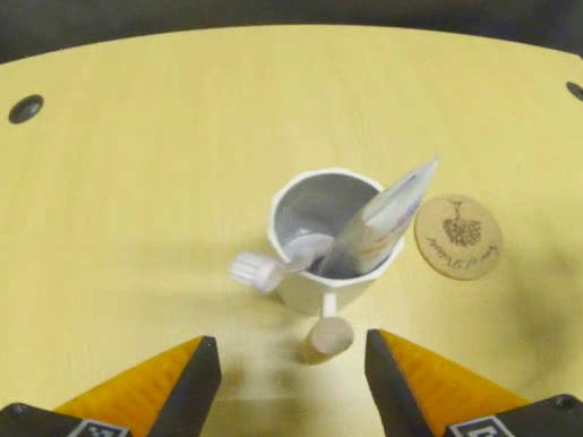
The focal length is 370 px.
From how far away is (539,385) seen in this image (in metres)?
0.26

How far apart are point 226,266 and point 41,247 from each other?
0.645 feet

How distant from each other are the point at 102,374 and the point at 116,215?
0.18 m

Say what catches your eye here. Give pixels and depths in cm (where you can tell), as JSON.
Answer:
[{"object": "desktop", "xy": [101, 224], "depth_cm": 32.4}, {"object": "cup", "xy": [327, 241]}, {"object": "coaster", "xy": [459, 237], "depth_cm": 34.6}, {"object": "toothpaste", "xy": [380, 224], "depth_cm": 15.4}, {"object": "toothbrush", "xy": [275, 270]}]

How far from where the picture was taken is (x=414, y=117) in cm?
43.0

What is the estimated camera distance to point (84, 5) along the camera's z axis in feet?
1.49

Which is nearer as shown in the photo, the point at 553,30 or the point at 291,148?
the point at 291,148

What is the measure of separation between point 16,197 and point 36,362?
21.2cm

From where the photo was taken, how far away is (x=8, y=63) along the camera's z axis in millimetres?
439

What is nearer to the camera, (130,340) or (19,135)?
(130,340)

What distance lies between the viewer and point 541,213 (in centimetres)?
36.1

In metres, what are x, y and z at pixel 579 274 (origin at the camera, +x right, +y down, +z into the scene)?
(0.340, 0.087, 0.320)

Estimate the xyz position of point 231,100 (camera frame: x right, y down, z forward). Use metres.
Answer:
(-0.076, -0.168, 0.425)

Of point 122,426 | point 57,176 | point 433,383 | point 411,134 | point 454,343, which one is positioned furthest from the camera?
point 411,134

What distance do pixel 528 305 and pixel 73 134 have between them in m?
0.57

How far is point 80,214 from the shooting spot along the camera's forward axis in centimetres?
32.7

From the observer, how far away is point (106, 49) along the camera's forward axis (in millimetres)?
469

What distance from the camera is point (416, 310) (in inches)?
12.11
